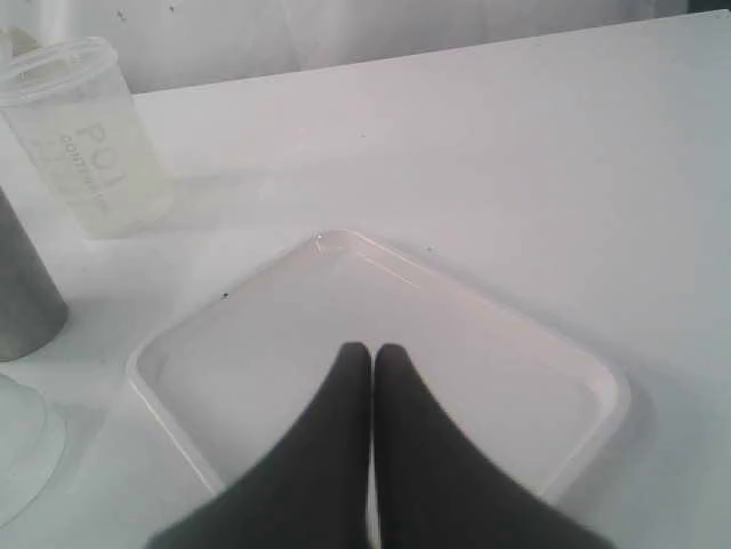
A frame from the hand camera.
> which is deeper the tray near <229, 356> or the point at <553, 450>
The farther one is the tray near <229, 356>.
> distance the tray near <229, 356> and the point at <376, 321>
About 9 cm apart.
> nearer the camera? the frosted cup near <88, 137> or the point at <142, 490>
It looks like the point at <142, 490> is nearer.
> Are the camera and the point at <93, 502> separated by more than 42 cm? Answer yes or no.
no
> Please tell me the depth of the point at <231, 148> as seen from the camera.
Depth: 60 cm.
